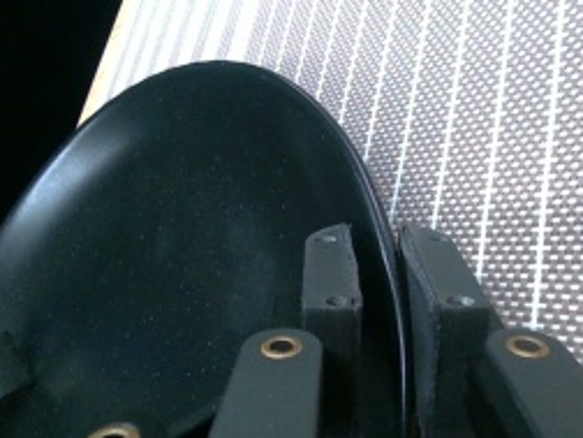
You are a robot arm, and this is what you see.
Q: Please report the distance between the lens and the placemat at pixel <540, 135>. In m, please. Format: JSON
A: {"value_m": 0.107}
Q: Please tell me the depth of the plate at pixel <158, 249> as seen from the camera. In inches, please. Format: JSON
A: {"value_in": 7.2}
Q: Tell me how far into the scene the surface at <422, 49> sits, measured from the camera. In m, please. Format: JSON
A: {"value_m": 0.141}
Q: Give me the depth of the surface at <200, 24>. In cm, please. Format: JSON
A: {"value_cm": 25.3}
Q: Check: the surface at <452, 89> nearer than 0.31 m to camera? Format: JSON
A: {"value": true}
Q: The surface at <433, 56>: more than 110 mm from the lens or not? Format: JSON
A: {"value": true}
